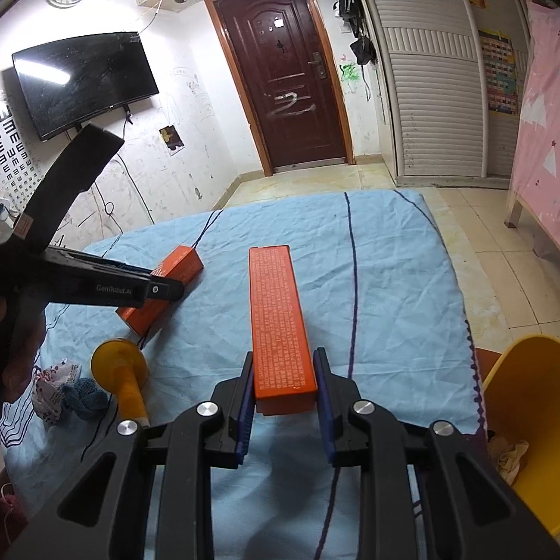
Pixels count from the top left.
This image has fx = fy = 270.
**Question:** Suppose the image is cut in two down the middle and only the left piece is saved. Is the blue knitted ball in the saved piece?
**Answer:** Yes

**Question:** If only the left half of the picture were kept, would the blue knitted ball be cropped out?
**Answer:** No

